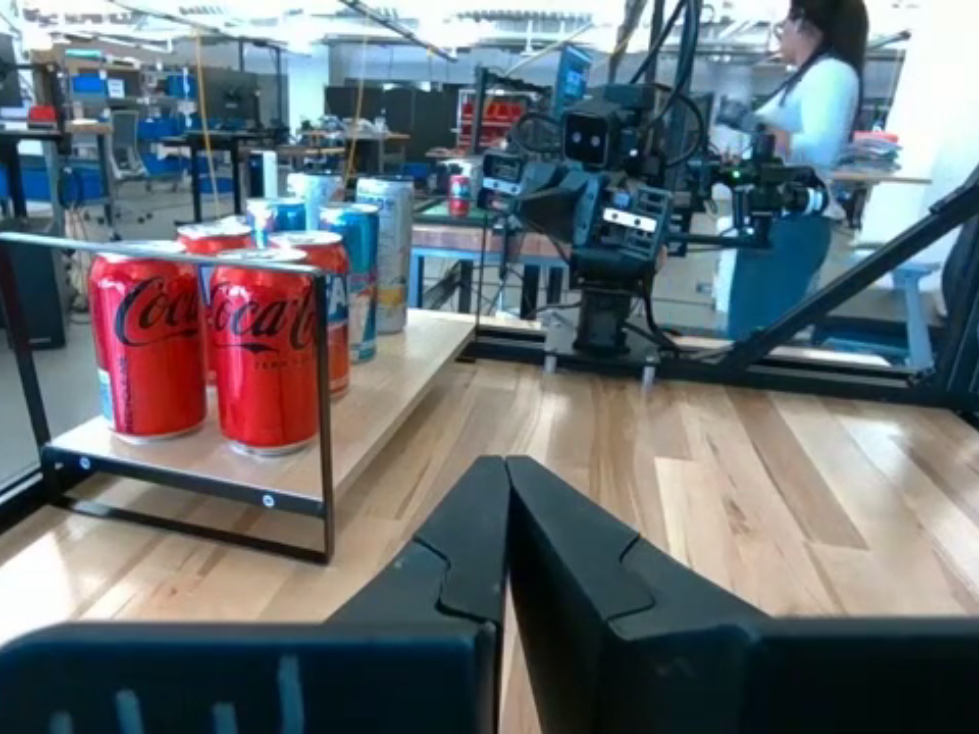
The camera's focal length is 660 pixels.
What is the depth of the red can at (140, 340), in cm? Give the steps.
Real span ≈ 6.2 cm
Edges: (96, 344), (199, 336)
Span in pixels = √((199 − 96)² + (344 − 336)²) = 103 px
Distance = focal length × real span ÷ span in pixels = 660 × 6.2 ÷ 103 = 39.7 cm
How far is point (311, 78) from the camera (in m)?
4.124
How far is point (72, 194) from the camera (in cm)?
408.8
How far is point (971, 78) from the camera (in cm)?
361.4
